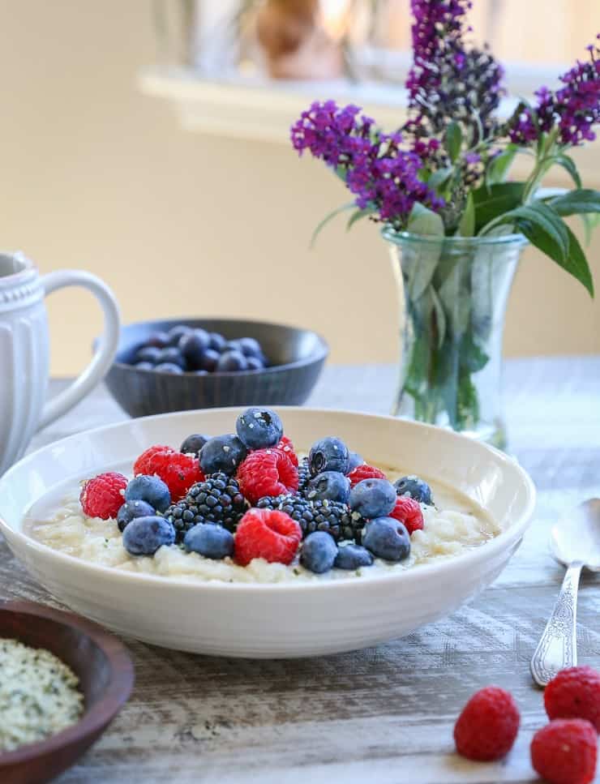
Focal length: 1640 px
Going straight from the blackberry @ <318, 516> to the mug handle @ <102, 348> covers 18 centimetres.
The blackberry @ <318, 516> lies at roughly 51 centimetres from the camera.
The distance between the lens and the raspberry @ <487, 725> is 46 centimetres.
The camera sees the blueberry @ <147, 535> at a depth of 50 centimetres.
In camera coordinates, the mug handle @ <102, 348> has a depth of 67 centimetres.
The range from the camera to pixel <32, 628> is 48 centimetres.
